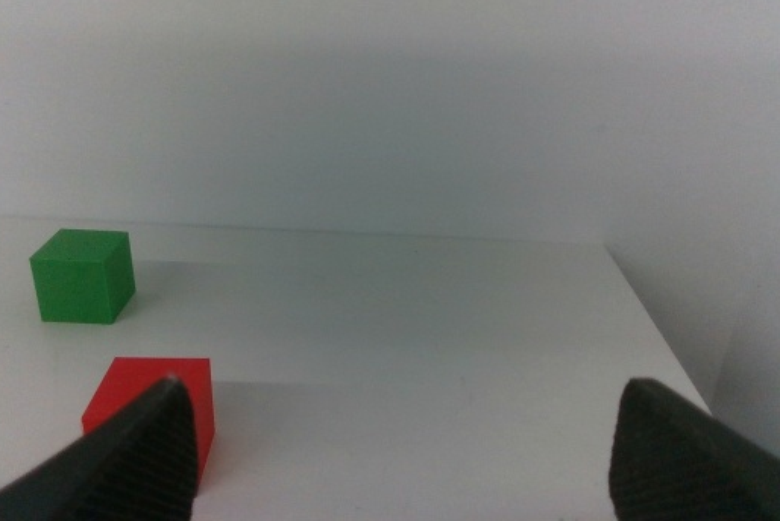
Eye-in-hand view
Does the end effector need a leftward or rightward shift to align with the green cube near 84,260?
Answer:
Left
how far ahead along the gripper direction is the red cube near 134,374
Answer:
~20.4 centimetres
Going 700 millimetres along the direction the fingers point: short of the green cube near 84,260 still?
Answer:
No
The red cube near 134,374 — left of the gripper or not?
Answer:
Yes
